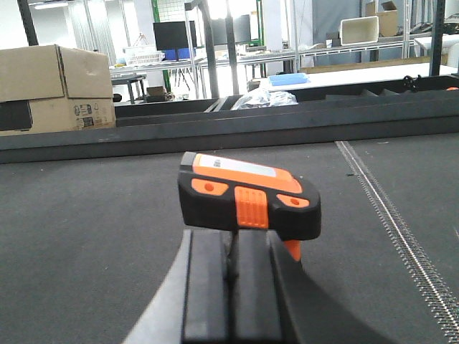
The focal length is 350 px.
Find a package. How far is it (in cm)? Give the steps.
Position in the image: (56, 87)
Opposite edges: (51, 45), (58, 130)
Apparent size = √((58 − 51)² + (130 − 45)²) = 85 px
True size ≈ 21.7 cm
Depth = focal length × true size / apparent size = 350 × 21.7 / 85 = 89.4 cm
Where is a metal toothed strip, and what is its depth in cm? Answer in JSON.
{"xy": [443, 304], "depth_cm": 34.7}
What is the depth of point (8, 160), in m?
0.967
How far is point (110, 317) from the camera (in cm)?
38.2
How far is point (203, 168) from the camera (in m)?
0.246
